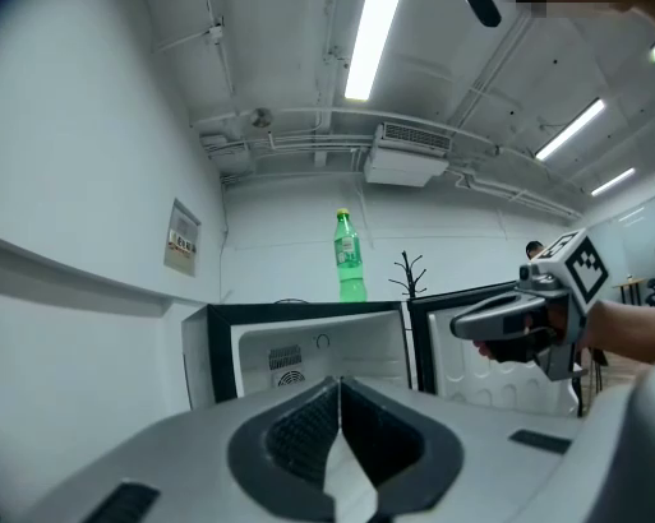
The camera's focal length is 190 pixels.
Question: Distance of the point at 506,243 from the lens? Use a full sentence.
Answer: In this image, the depth of the point at 506,243 is roughly 8.1 feet.

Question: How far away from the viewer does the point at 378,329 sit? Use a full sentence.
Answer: Looking through the camera, the point at 378,329 is about 1.5 feet away.

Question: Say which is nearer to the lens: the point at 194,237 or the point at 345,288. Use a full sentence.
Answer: Checking the point at 194,237 against the point at 345,288, the one with less depth is the point at 345,288.

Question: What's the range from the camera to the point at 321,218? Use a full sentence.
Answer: Relative to the camera, the point at 321,218 sits at a depth of 7.7 feet.

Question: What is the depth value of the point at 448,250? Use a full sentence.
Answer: The point at 448,250 has a depth from the camera of 7.7 feet.

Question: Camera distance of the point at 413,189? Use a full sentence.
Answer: The distance from the camera to the point at 413,189 comes out to 8.6 feet.

